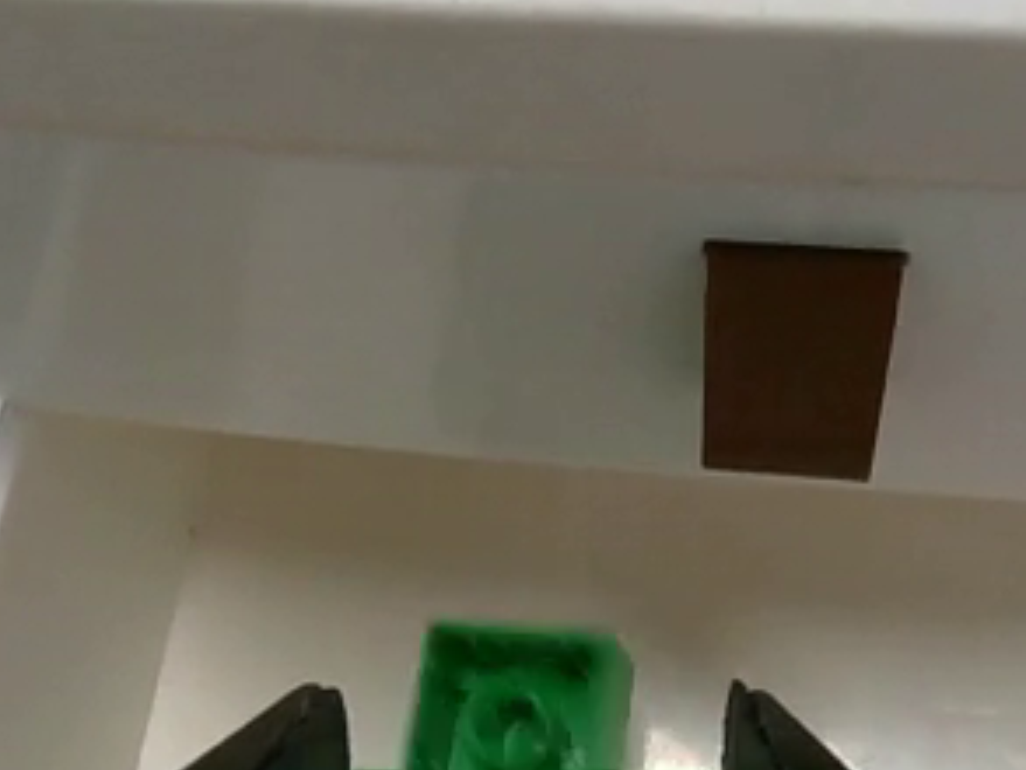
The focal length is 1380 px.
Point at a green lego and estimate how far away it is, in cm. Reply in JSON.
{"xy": [523, 708], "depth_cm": 24.1}
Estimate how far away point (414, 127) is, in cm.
12.7
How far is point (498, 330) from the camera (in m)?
0.164
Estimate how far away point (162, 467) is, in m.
0.257
